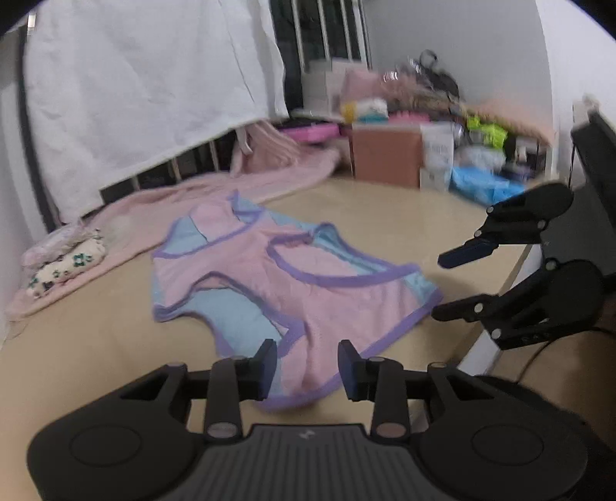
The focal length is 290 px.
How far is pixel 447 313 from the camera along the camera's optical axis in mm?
204

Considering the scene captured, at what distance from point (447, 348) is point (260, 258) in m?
0.25

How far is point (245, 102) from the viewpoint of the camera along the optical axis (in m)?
0.69

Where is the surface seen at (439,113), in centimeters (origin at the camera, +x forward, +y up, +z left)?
(57.6, 41.9, -32.4)

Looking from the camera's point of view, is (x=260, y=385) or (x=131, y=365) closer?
(x=260, y=385)

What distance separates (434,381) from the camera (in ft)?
0.27

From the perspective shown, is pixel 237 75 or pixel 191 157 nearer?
pixel 237 75

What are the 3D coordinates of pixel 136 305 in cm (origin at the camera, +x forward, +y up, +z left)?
(32.8, -3.2, 22.6)

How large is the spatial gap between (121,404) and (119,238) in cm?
53.4

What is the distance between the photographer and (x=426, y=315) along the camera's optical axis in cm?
24.4

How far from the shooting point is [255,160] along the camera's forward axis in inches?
31.91

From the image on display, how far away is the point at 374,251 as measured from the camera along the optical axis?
361mm

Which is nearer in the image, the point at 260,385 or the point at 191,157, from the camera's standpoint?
the point at 260,385

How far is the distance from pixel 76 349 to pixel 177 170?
653mm

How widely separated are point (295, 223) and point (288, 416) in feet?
1.09

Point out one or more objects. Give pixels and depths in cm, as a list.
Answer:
- pink blanket (269, 174): 76.2 cm
- pink garment (292, 285): 30.1 cm
- beige table (96, 339): 27.4 cm
- brown box (385, 158): 59.1 cm

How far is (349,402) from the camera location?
18.5 centimetres

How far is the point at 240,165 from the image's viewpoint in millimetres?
808
